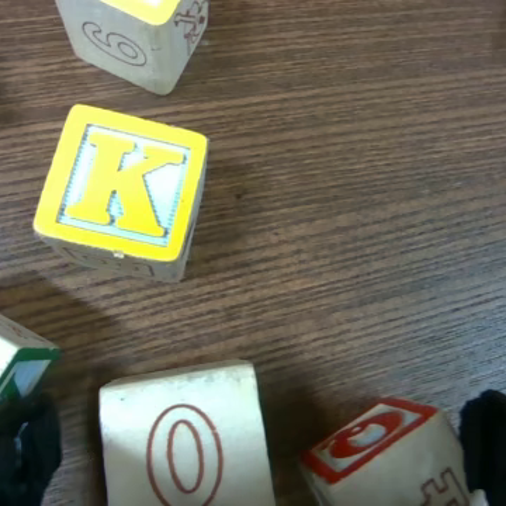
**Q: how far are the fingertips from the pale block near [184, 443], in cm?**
1.7 centimetres

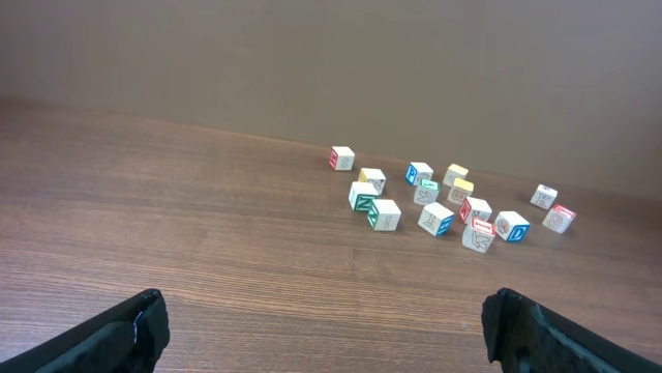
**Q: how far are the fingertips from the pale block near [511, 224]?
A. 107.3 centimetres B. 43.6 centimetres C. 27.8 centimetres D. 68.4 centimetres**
B

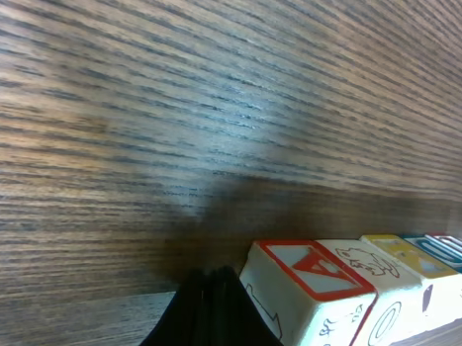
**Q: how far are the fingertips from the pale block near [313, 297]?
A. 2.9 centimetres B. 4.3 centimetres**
A

